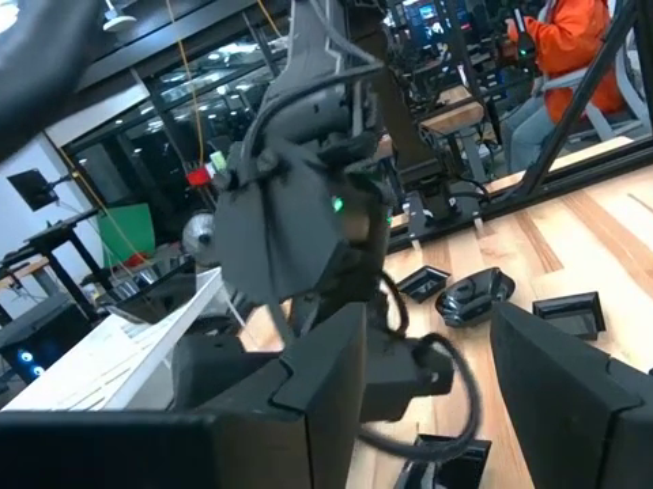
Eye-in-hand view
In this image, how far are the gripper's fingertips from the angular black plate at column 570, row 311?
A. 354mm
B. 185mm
A

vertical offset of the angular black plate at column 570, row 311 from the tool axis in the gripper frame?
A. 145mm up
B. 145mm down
B

